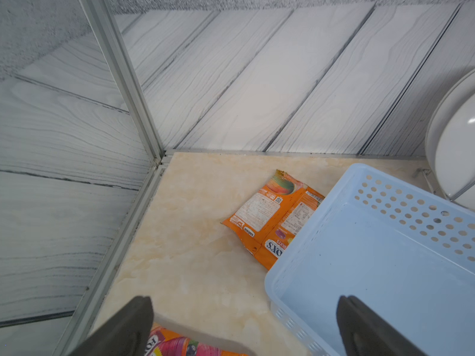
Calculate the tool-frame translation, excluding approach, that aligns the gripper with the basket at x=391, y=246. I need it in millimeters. Move 239 mm right and 130 mm down.
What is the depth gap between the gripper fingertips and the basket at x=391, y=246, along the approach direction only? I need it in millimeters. The basket: 177 mm.
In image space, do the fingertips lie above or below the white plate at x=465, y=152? The fingertips appear below the white plate at x=465, y=152 in the image.
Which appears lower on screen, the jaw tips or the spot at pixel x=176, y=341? The spot at pixel x=176, y=341 is lower in the 2D image.
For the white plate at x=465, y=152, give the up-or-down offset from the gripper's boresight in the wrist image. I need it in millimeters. The white plate at x=465, y=152 is 4 mm up.
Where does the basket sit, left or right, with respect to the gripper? Right, I think.
